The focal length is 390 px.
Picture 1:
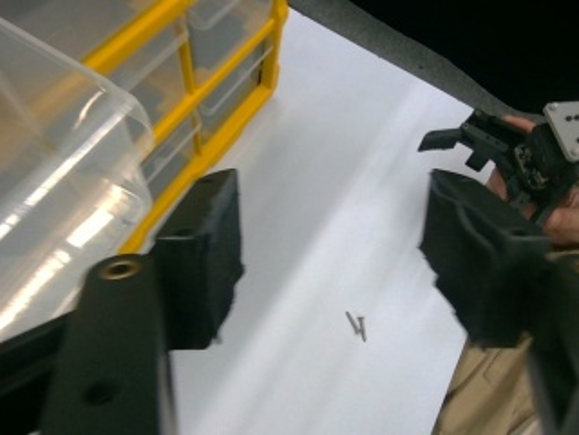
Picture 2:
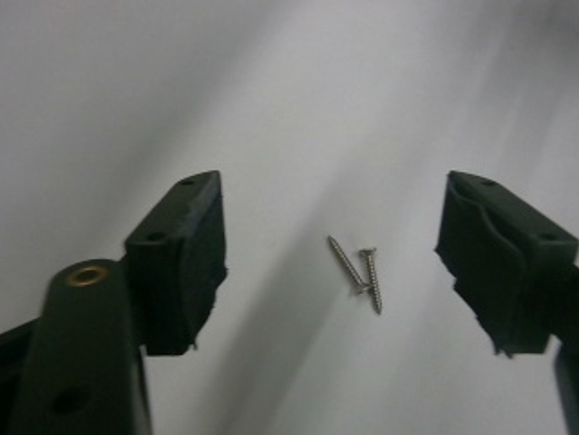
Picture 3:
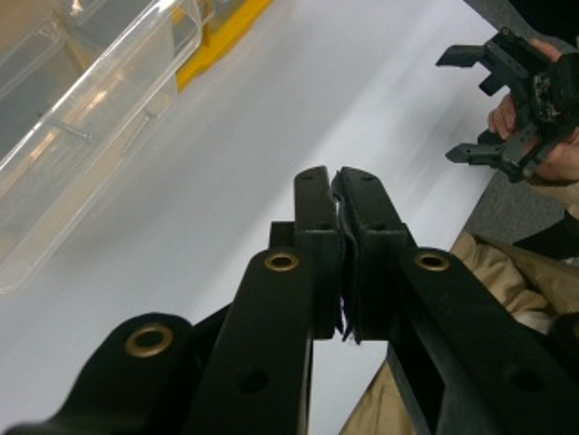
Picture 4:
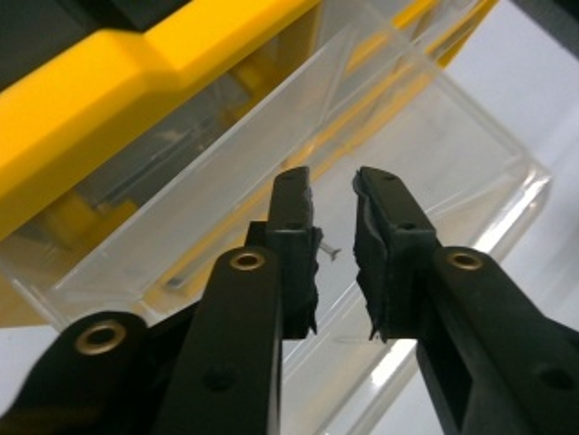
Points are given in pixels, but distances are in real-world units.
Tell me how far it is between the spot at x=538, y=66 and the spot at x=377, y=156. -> 24 cm
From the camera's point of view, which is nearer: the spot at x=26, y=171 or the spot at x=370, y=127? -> The spot at x=26, y=171
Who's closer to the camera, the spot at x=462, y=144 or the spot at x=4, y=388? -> The spot at x=4, y=388
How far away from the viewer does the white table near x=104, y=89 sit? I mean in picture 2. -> 15 cm
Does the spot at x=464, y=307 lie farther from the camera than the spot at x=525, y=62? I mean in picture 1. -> Nope
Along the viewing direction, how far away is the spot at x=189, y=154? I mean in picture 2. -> 15 cm
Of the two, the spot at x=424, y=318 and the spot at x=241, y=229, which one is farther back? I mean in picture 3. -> The spot at x=241, y=229
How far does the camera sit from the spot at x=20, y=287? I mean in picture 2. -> 13 cm
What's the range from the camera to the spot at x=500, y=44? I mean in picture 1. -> 118 cm
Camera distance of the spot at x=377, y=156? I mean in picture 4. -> 43 cm
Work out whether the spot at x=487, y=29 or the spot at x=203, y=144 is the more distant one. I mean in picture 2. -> The spot at x=487, y=29
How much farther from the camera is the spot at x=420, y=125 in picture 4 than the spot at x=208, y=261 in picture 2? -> 35 cm
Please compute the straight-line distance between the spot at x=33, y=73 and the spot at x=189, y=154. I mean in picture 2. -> 7 cm
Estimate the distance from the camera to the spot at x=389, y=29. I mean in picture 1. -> 142 cm
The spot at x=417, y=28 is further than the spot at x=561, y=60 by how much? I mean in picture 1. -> 22 cm
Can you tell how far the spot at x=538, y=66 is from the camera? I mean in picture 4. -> 47 cm
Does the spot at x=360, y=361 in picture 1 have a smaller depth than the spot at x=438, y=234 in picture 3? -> Yep
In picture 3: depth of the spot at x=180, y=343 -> 6 cm
